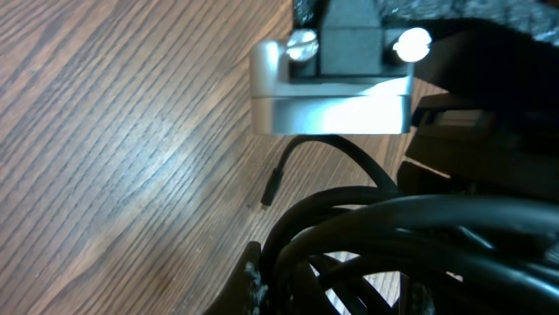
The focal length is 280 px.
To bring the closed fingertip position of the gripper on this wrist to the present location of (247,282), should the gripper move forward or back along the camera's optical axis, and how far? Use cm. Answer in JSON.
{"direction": "back", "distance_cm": 2.8}

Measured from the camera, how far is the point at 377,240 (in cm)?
7.0

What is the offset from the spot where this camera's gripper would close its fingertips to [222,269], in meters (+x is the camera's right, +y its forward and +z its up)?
(-0.043, 0.117, -0.050)

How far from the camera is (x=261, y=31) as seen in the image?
270 mm

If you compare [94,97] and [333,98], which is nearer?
[333,98]

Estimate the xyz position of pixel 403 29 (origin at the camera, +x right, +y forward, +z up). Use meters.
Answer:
(0.024, 0.056, 0.026)

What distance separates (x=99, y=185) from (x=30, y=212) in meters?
0.040

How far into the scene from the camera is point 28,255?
0.174m

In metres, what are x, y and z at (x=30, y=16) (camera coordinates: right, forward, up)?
(-0.180, 0.202, 0.102)

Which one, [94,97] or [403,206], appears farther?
[94,97]

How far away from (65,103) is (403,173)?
0.223 meters

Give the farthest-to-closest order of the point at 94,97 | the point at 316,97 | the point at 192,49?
the point at 192,49
the point at 94,97
the point at 316,97

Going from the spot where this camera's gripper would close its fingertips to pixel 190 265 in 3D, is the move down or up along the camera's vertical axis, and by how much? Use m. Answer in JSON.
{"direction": "down", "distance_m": 0.044}

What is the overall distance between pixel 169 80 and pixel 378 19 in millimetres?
207

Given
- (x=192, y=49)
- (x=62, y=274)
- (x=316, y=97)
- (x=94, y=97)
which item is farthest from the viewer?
(x=192, y=49)

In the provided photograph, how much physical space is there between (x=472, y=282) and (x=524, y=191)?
0.023 m

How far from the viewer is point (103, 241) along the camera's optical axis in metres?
0.189

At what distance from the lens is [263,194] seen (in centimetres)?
23.6

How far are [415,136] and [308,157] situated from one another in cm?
15.1

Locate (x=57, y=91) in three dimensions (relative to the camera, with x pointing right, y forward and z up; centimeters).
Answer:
(-15.7, 19.8, 4.7)

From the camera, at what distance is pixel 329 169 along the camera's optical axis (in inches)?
10.38

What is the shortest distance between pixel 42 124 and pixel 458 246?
0.795 ft

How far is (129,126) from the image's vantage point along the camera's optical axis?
210 mm

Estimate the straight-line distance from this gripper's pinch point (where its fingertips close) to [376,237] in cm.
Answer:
3.8

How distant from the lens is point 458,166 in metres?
0.082

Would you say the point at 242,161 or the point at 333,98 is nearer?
the point at 333,98

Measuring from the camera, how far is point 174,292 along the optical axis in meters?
0.198
